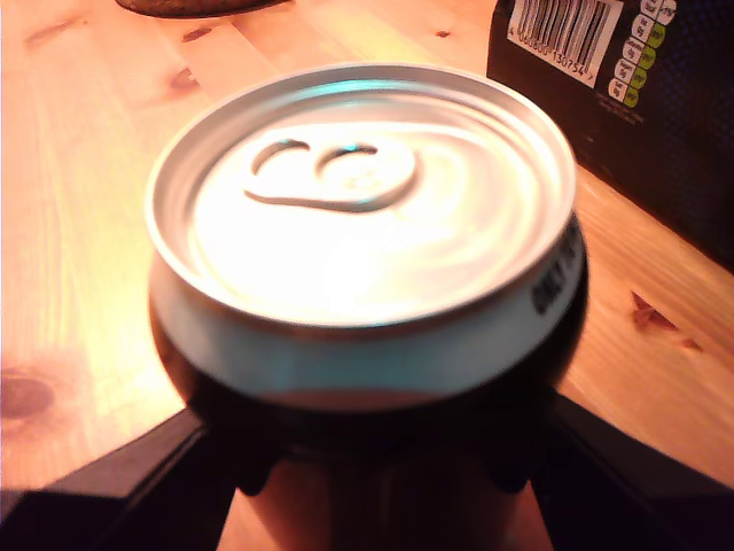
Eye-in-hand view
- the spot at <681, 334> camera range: 181 mm
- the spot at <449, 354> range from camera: 67 mm
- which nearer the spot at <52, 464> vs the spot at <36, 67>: The spot at <52, 464>
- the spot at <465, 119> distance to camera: 91 mm
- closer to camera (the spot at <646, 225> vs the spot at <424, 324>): The spot at <424, 324>
